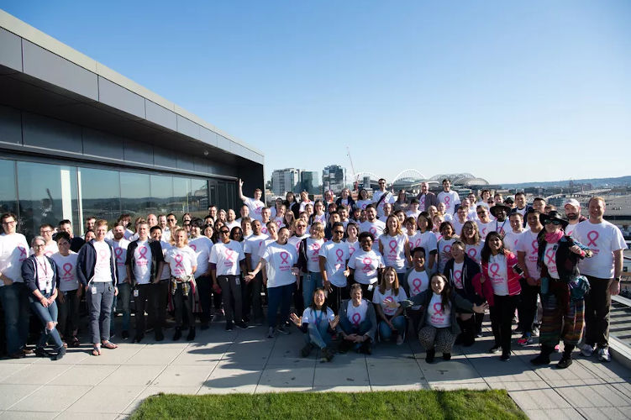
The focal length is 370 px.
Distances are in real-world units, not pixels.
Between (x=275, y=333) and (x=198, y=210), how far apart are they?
10.9 m

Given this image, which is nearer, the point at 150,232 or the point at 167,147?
the point at 150,232

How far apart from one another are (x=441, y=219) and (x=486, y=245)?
150 centimetres

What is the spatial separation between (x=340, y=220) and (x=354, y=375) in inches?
128

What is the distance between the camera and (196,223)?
668 centimetres

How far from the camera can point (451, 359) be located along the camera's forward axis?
4.77 meters

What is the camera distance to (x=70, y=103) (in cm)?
662

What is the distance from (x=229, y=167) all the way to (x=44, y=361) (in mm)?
14585

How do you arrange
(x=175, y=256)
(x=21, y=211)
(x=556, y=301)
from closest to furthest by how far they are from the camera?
(x=556, y=301), (x=175, y=256), (x=21, y=211)

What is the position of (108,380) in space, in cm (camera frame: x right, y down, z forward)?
(-250, 207, 442)

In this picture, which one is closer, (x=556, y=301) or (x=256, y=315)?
(x=556, y=301)

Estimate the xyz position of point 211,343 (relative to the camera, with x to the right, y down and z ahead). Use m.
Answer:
(-1.59, 2.03, 5.57)

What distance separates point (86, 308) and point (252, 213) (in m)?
4.15

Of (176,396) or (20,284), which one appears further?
(20,284)

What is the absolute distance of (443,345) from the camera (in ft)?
15.5

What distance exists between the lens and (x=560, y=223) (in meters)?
4.74

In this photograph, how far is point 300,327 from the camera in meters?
5.07

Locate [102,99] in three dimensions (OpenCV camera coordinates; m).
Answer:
(-3.79, -1.97, 6.53)

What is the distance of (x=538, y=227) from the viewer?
202 inches

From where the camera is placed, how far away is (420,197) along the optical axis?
8984 mm

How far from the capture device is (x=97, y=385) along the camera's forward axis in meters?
4.33

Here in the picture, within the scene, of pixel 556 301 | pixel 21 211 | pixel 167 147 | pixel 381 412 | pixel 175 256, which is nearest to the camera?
pixel 381 412

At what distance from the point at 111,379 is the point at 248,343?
1.80 metres
